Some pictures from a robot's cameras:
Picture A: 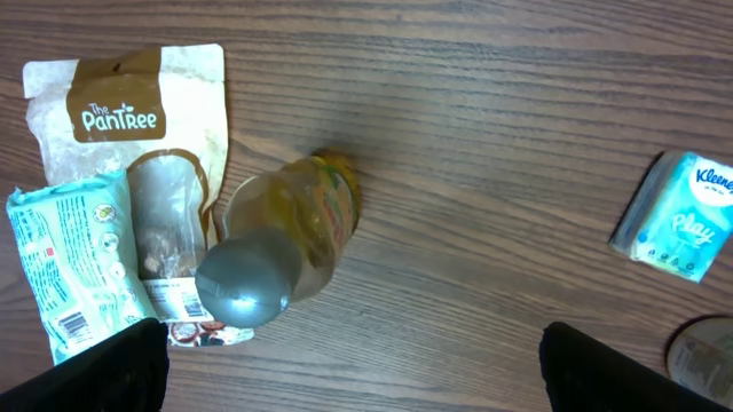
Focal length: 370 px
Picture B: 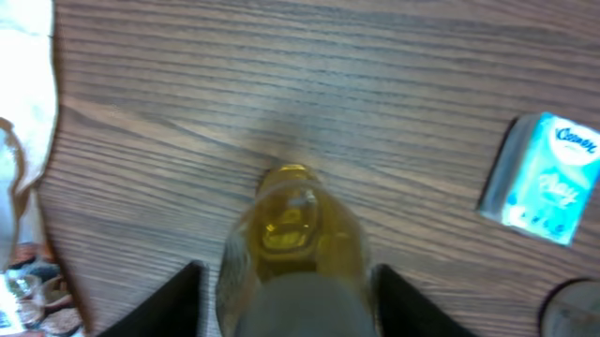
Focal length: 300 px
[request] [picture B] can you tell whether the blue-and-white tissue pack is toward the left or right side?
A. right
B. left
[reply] A
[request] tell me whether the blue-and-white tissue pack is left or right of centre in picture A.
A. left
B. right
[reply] B
